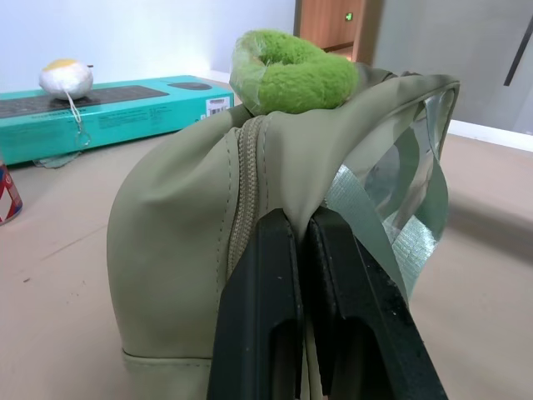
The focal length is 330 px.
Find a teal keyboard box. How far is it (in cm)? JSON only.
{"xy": [119, 112], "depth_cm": 39.8}
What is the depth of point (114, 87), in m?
0.48
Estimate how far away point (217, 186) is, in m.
0.10
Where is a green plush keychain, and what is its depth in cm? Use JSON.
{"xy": [281, 72], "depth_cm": 11.9}
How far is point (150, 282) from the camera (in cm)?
10.7
